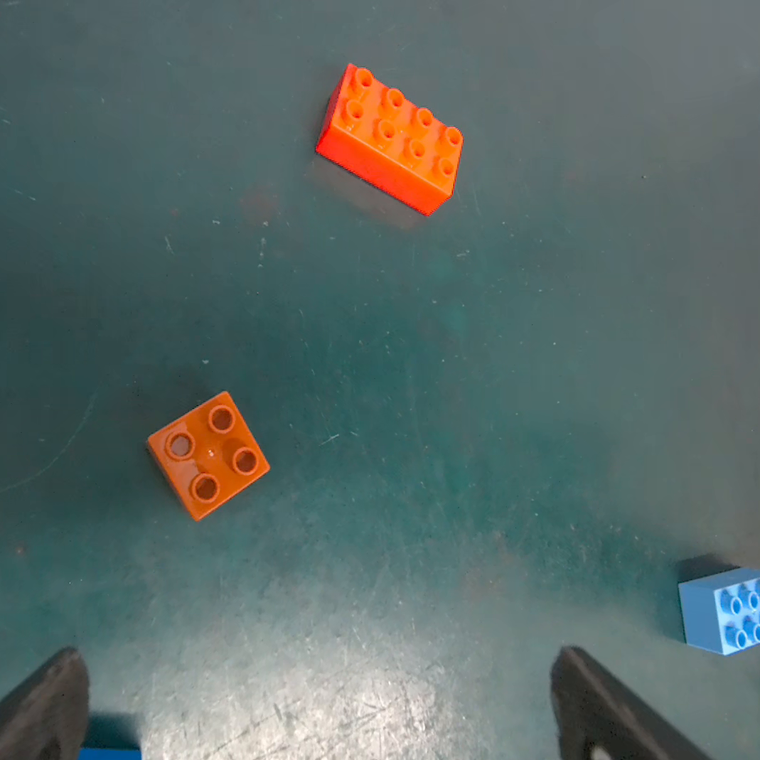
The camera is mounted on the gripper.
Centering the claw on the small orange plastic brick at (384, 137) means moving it 0.028 metres right and 0.096 metres up.
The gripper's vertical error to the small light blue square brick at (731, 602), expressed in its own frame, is 0.104 metres down.
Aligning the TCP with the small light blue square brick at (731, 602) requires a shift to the right.
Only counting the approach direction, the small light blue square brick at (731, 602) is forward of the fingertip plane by 0.117 metres.
